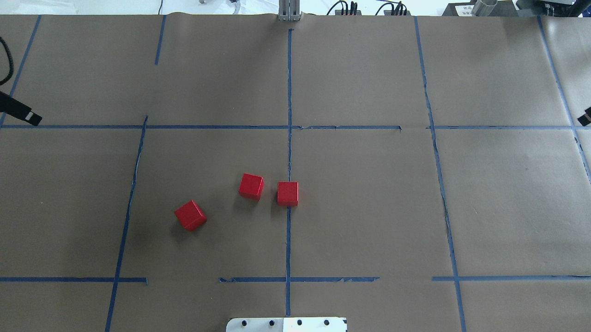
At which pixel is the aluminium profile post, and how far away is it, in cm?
(289, 10), 99.2 cm
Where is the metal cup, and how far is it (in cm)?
(482, 8), 107.1 cm
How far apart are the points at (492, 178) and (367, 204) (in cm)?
34.5
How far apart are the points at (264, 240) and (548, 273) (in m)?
0.68
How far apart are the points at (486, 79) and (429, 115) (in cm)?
23.2
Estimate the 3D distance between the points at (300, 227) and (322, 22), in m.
0.66
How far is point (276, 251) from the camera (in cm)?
78.1
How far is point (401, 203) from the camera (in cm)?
82.3
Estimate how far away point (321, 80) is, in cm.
95.2
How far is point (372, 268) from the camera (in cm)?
76.7
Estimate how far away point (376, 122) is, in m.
0.90
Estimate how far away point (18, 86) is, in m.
0.93
